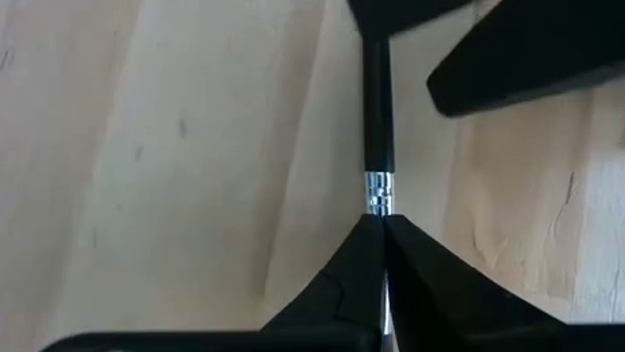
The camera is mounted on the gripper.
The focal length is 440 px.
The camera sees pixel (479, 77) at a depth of 94mm.
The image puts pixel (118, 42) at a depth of 110mm.
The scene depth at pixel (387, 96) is 116mm.
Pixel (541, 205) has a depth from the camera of 120mm.
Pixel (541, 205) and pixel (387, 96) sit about 54mm from each other.
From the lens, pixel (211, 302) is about 107mm away.
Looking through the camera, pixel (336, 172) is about 114mm away.
